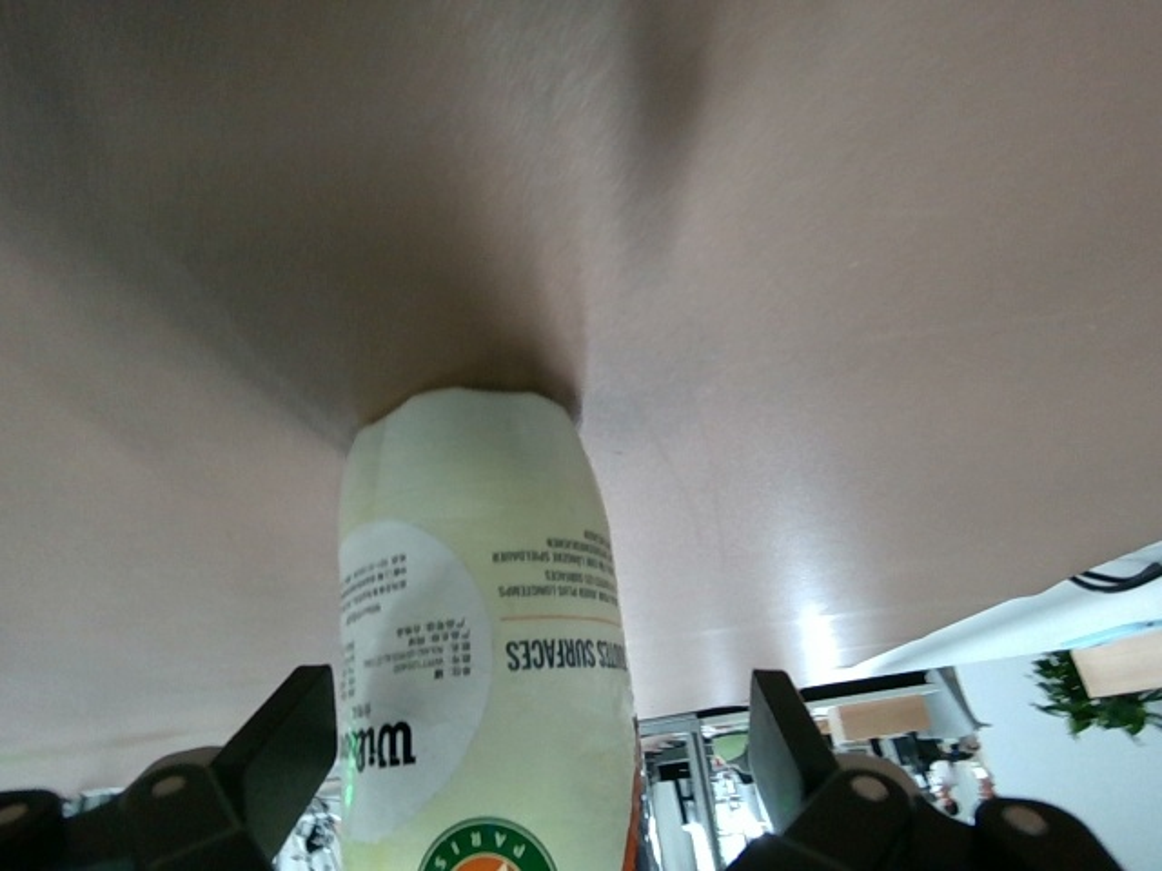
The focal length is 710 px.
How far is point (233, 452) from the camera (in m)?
0.21
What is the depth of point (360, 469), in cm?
18.7
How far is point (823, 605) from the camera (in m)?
0.53
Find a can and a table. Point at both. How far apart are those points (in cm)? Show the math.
Can: at (485, 637), depth ≈ 15.2 cm
Table: at (872, 274), depth ≈ 16.9 cm
Gap in the image plane ≈ 12.3 cm
Depth gap = 16.9 - 15.2 = 1.7 cm
Straight-line distance = sqrt(gap in the image plane^2 + depth gap^2) = sqrt(12.3^2 + 1.7^2) = 12.4 cm
